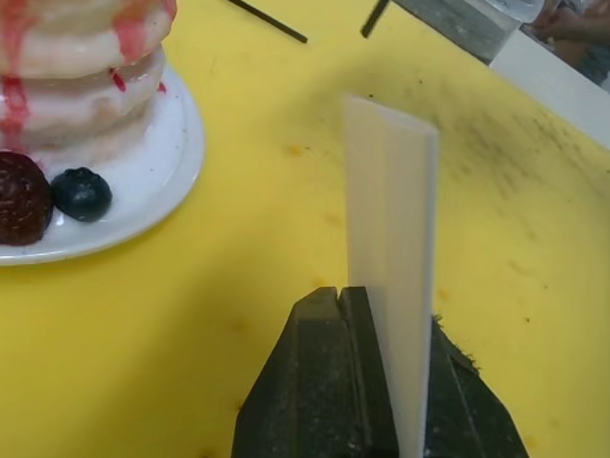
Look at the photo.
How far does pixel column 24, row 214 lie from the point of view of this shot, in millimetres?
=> 113 millimetres.
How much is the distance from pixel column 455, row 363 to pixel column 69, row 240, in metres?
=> 0.095 metres.
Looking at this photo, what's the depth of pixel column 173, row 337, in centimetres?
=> 13.0 centimetres.
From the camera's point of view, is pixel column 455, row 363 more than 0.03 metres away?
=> Yes.
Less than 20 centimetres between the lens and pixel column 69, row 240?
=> Yes.
